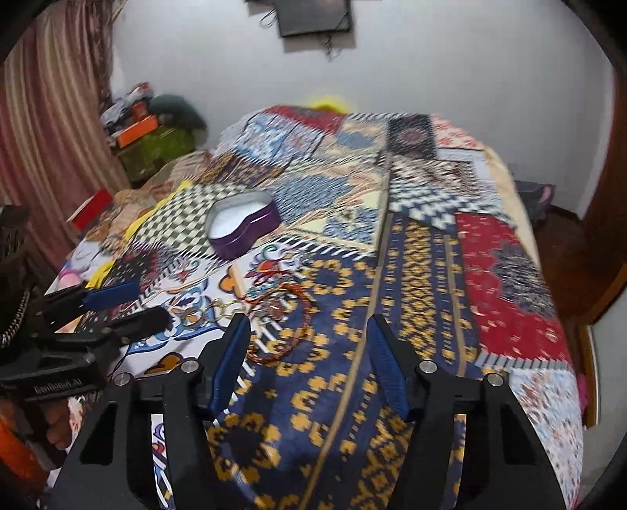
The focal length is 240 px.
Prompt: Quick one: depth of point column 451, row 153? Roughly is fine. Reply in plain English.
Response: The range from the camera to point column 451, row 153 is 49cm.

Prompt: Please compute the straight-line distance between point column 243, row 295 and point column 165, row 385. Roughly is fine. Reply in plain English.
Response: From point column 243, row 295 to point column 165, row 385 it is 14cm.

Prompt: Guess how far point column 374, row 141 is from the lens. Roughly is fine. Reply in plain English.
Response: The distance from the camera to point column 374, row 141 is 61cm.

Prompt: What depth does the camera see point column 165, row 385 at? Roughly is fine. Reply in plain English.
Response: Judging by eye, point column 165, row 385 is 6cm from the camera.

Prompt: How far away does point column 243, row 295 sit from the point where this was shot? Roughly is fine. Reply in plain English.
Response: The camera sees point column 243, row 295 at a depth of 20cm.

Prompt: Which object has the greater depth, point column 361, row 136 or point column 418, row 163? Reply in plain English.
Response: Between point column 361, row 136 and point column 418, row 163, the one lying at greater depth is point column 361, row 136.

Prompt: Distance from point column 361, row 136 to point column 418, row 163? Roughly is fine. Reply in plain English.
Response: The distance from point column 418, row 163 to point column 361, row 136 is 24cm.

